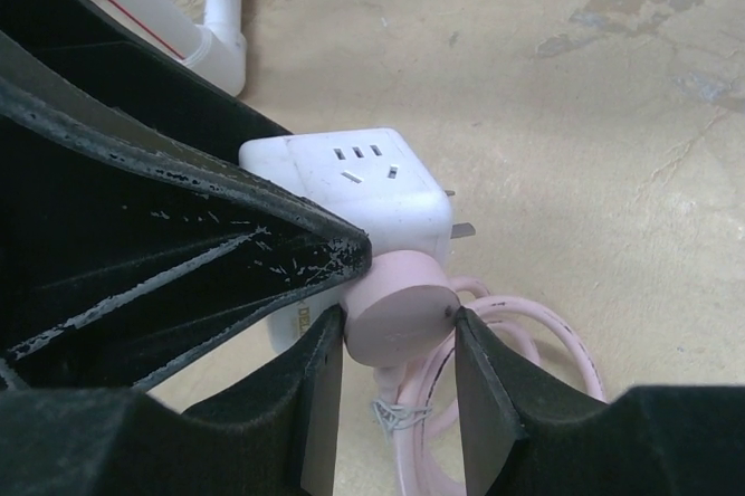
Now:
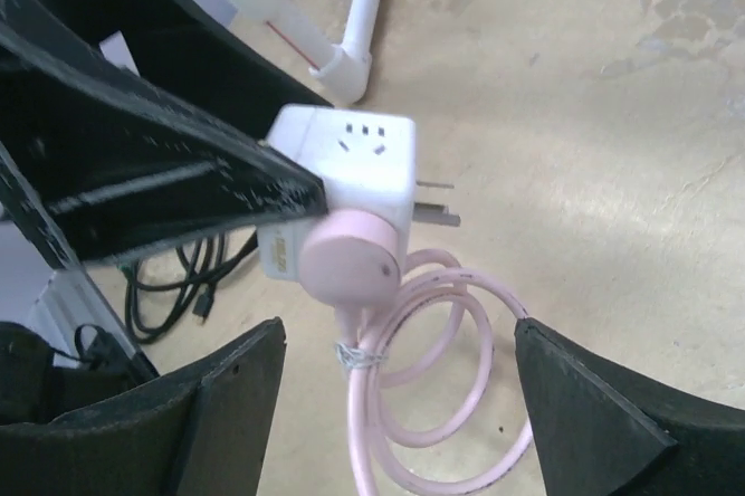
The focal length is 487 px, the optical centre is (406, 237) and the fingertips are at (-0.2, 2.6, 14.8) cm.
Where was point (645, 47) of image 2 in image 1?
[578, 22]
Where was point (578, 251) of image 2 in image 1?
[551, 259]
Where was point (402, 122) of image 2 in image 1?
[390, 135]
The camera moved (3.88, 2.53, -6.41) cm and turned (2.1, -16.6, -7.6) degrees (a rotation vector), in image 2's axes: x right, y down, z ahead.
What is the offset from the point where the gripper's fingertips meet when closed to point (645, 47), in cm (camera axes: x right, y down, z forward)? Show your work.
In image 1: (578, 22)
Lens distortion: small
Without the rotation = (578, 22) rotated by (-2.1, 16.6, 7.6) degrees = (788, 46)
Disparity in x = 788 - 645 = 143 px
Pixels from centre = 788 - 406 = 382 px
Depth = (focal length * move right - pixels from centre * move ahead) / disparity = (487 * 3.88 - 382 * (-6.41)) / 143 = (1889.56 - (-2448.62)) / 143 = 4338.18 / 143 = 30.3 cm
Right of the camera ~ 15.0 cm
Down from the camera ~ -11.9 cm
From the fingertips = (right, down, depth) - fingertips = (15.0, -11.9, 30.3) - (-0.2, 2.6, 14.8) = (15.2, -14.5, 15.5) cm
Is that point where the fingertips would close? no
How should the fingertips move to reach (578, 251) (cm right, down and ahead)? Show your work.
In image 1: (551, 259)
Lens distortion: small
Without the rotation = (551, 259) rotated by (-2.1, 16.6, 7.6) degrees = (718, 314)
Disparity in x = 718 - 578 = 140 px
Pixels from centre = 718 - 406 = 312 px
Depth = (focal length * move right - pixels from centre * move ahead) / disparity = (487 * 3.88 - 312 * (-6.41)) / 140 = (1889.56 - (-1999.92)) / 140 = 3889.48 / 140 = 27.8 cm
Right of the camera = (x - centre x) * depth / focal length = (578 - 406) * 27.8 / 487 = 9.8 cm
Down from the camera = (y - centre y) * depth / focal length = (251 - 237) * 27.8 / 487 = 0.8 cm
From the fingertips = (right, down, depth) - fingertips = (9.8, 0.8, 27.8) - (-0.2, 2.6, 14.8) = (10.0, -1.8, 13.0) cm
Is that point where the fingertips would close? no
